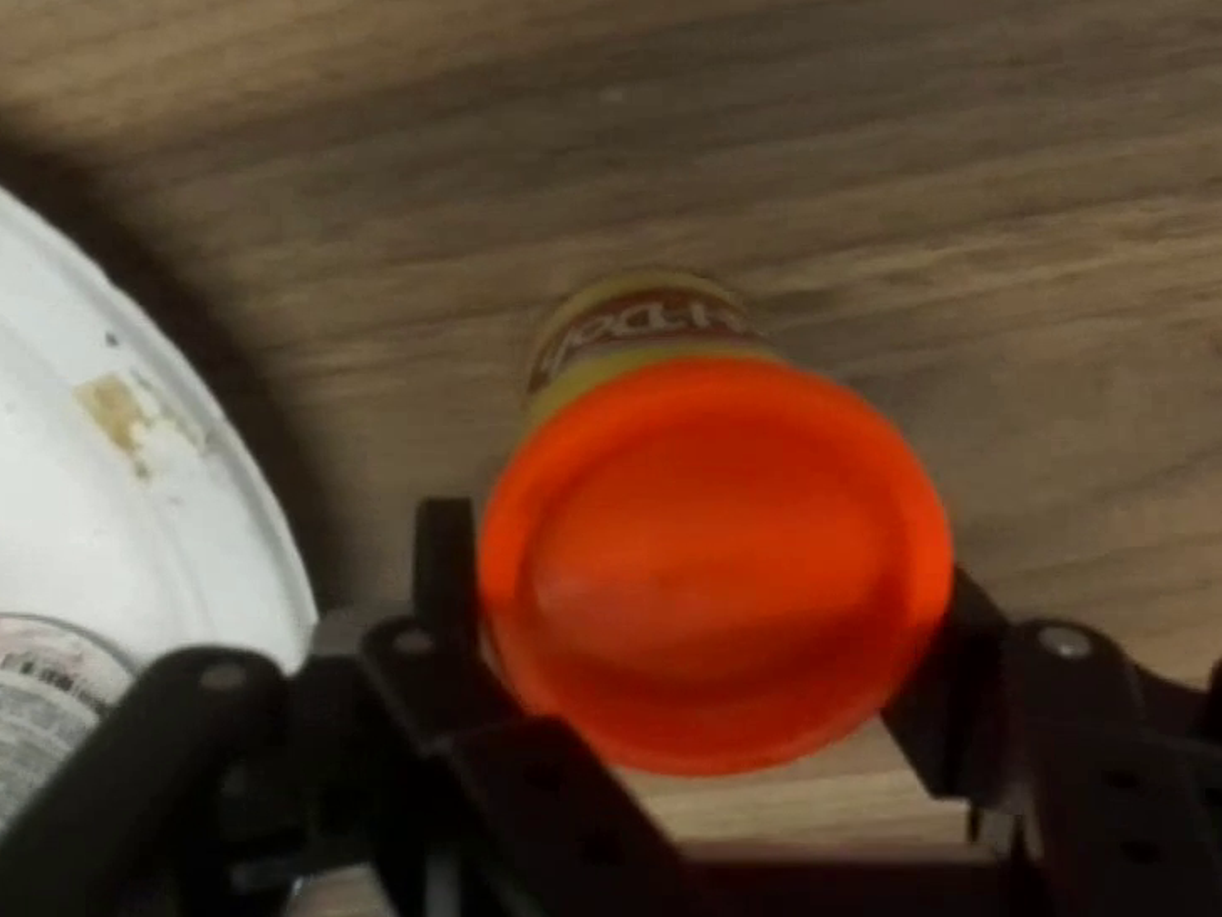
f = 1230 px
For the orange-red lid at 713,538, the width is 51mm.
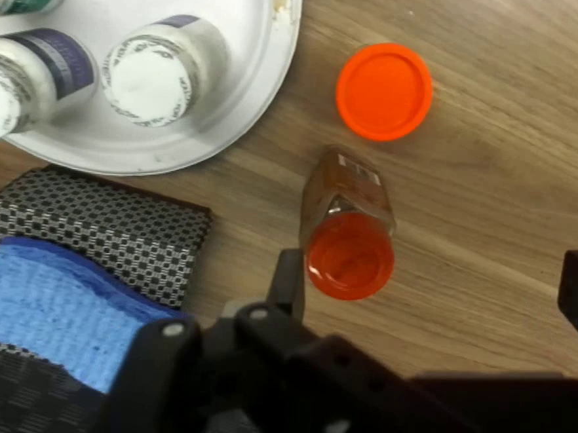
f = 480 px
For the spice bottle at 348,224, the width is 52mm.
